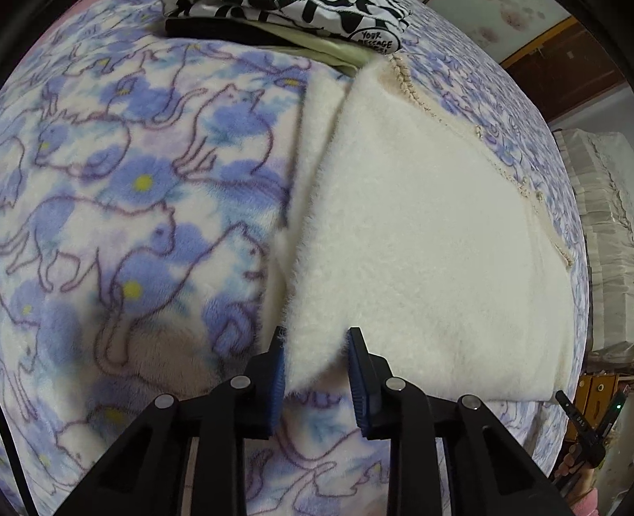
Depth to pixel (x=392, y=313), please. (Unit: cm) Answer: 16.0 cm.
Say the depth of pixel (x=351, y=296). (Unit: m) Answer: 0.151 m.
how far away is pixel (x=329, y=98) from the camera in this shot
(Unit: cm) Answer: 19.9 cm.
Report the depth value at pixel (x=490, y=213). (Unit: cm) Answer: 25.1 cm.
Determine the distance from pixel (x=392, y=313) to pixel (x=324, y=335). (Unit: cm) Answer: 5.1 cm.
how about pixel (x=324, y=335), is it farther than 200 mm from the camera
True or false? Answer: False.
